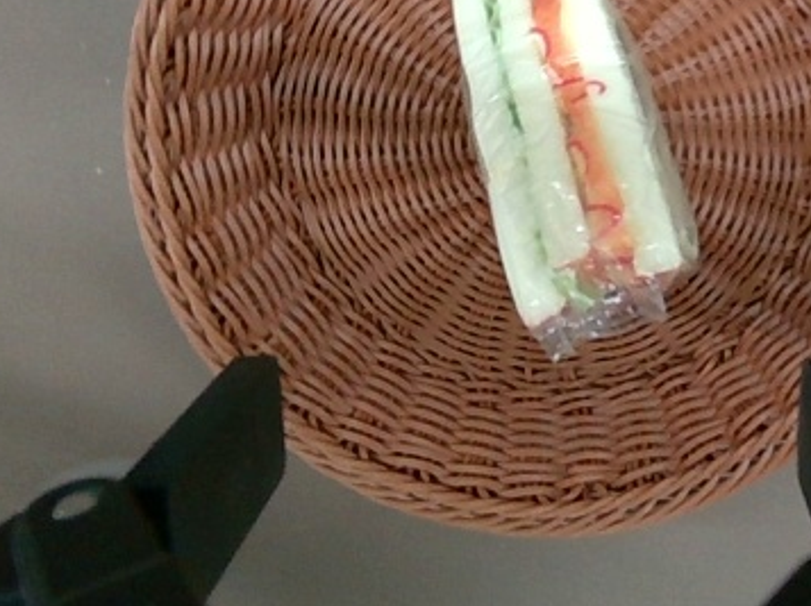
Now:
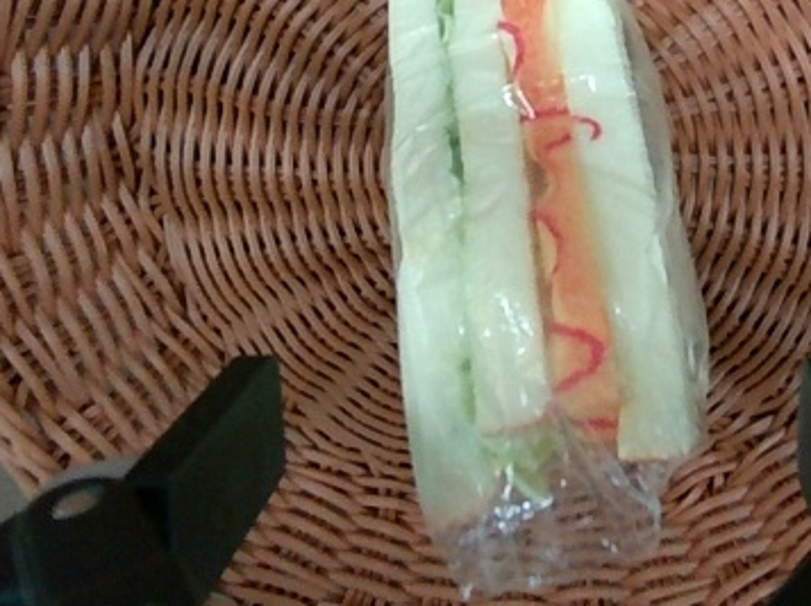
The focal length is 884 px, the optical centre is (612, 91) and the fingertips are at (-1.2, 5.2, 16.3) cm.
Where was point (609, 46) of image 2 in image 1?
[606, 34]
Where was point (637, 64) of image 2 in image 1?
[627, 47]
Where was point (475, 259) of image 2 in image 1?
[536, 169]
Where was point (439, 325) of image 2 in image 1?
[519, 213]
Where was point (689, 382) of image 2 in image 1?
[676, 230]
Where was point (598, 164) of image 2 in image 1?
[605, 107]
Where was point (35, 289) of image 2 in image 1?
[225, 257]
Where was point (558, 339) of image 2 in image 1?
[592, 212]
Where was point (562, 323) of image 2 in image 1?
[593, 203]
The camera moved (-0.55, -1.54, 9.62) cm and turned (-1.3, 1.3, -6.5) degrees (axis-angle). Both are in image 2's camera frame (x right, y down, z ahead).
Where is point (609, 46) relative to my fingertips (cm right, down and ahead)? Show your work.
In image 1: (606, 34)
Lens distortion: small
With the camera's turn undone = (606, 34) rotated by (1.3, -1.3, 6.5) degrees = (594, 12)
Shift in y = 12 - 46 = -34 px
Pixels from centre = 12 - 91 = -79 px
Depth = (focal length * move down - pixels from centre * move ahead) / shift = (884 * (-1.54) - (-79) * 9.62) / (-34) = (-1361.36 - (-759.98)) / (-34) = -601.38 / (-34) = 17.7 cm
Right of the camera = (x - centre x) * depth / focal length = (609 - 612) * 17.7 / 884 = -0.1 cm
Down from the camera = (y - centre y) * depth / focal length = (46 - 91) * 17.7 / 884 = -0.9 cm
Offset = (right, down, depth) - fingertips = (-0.1, -0.9, 17.7) - (-1.2, 5.2, 16.3) = (1.1, -6.1, 1.4) cm
Would the fingertips close on that exact spot? no
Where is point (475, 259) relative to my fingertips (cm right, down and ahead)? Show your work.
In image 1: (536, 169)
Lens distortion: small
With the camera's turn undone = (536, 169) rotated by (1.3, -1.3, 6.5) degrees = (509, 139)
Shift in y = 139 - 259 = -120 px
Pixels from centre = 139 - 91 = 48 px
Depth = (focal length * move down - pixels from centre * move ahead) / shift = (884 * (-1.54) - 48 * 9.62) / (-120) = (-1361.36 - 461.76) / (-120) = -1823.12 / (-120) = 15.2 cm
Right of the camera = (x - centre x) * depth / focal length = (475 - 612) * 15.2 / 884 = -2.4 cm
Down from the camera = (y - centre y) * depth / focal length = (259 - 91) * 15.2 / 884 = 2.9 cm
Offset = (right, down, depth) - fingertips = (-2.4, 2.9, 15.2) - (-1.2, 5.2, 16.3) = (-1.2, -2.3, -1.1) cm
Would the fingertips close on that exact spot? no
